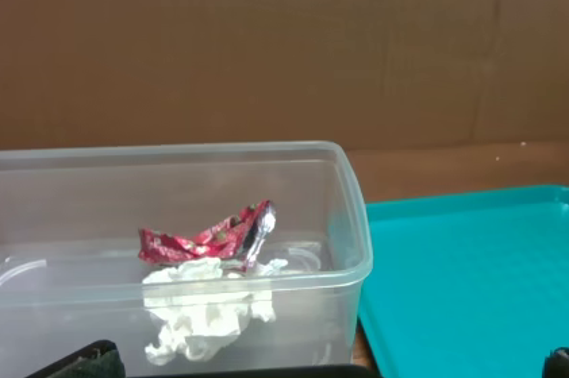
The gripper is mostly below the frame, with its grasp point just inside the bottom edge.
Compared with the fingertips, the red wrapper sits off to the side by three inches to the left.
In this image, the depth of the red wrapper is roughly thirteen inches.
